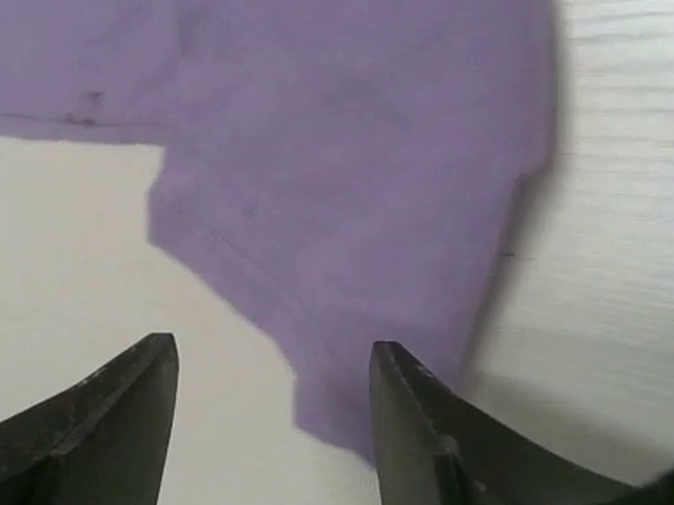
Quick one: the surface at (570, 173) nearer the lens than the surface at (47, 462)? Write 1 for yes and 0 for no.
0

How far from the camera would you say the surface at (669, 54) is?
153 millimetres

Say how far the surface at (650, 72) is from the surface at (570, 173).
27 millimetres

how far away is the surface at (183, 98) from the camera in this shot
243 millimetres

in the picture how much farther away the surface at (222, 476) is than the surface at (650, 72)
92 millimetres

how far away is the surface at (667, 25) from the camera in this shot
153 millimetres

